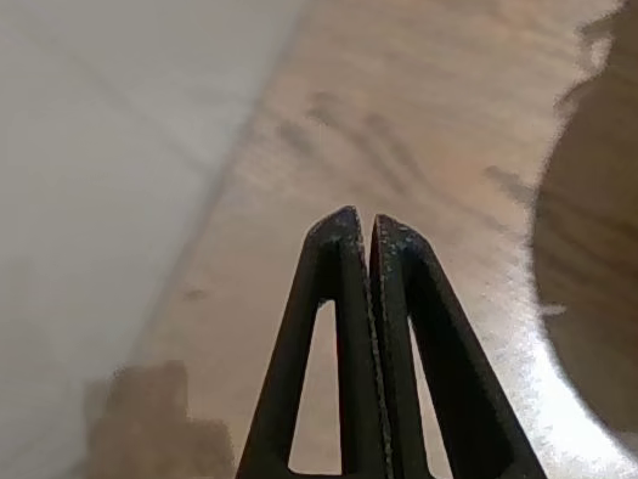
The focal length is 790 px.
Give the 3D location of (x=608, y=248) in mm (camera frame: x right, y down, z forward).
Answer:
(323, 10, 895)

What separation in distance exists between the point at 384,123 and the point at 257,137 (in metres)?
0.157

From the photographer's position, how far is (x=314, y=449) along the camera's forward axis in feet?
2.783

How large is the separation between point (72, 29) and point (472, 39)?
55.3cm

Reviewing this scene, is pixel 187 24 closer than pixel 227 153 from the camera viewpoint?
Yes

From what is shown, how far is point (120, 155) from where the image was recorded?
2.262 ft

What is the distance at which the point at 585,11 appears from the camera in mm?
948

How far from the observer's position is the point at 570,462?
0.832 meters

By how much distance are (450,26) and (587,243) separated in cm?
30.8

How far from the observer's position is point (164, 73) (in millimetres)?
711

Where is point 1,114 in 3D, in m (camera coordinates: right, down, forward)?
(-0.205, -0.080, 0.508)

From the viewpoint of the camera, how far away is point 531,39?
3.121ft

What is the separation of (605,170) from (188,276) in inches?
19.69

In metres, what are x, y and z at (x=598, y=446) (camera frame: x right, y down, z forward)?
(0.294, 0.219, 0.836)

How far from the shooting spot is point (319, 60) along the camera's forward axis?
38.83 inches

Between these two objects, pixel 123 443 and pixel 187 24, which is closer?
pixel 187 24

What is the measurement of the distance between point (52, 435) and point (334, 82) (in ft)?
1.713

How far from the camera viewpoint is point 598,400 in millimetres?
848

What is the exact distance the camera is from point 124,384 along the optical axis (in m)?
0.938

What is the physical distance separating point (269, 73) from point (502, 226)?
33.5 cm
